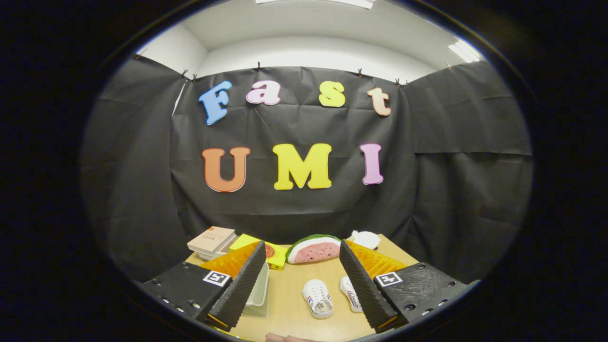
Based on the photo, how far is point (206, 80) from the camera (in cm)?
74.7

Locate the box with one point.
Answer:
[257, 291]

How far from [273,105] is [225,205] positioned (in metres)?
0.764

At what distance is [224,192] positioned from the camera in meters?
0.811

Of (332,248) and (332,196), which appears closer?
(332,248)

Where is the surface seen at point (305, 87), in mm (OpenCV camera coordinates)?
(-22, -679, 865)

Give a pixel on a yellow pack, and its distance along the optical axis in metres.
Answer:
(275, 253), 0.606 metres

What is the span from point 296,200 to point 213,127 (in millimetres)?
758

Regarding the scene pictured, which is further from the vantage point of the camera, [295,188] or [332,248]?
[295,188]

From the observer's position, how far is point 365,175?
3.006ft

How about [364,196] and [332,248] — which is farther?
[364,196]

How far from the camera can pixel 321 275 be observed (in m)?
0.504

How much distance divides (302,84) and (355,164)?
71.1cm

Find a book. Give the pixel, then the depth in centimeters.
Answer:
[211,239], 55.2 centimeters

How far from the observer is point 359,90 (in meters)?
0.913

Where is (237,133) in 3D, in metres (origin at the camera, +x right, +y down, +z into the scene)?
(-0.429, -0.293, 0.826)

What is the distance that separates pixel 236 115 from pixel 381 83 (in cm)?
113.4

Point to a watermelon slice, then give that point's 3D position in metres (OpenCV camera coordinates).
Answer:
[314,249], at (0.026, 0.381, 0.615)

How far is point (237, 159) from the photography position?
82.6cm

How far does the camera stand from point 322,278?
0.484 m

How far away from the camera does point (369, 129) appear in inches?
36.21

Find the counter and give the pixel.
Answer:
(285,308)
